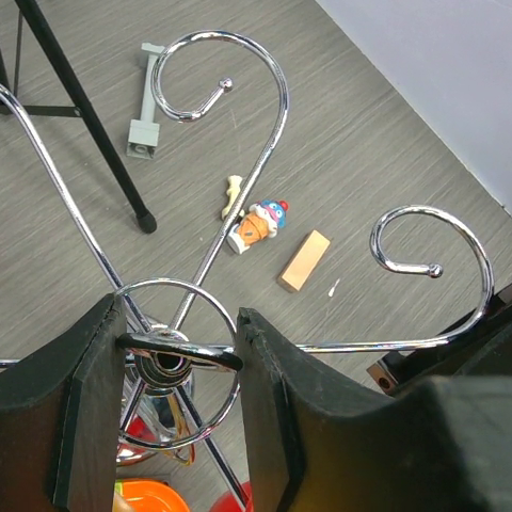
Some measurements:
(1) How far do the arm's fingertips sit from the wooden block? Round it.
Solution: About 41 cm.
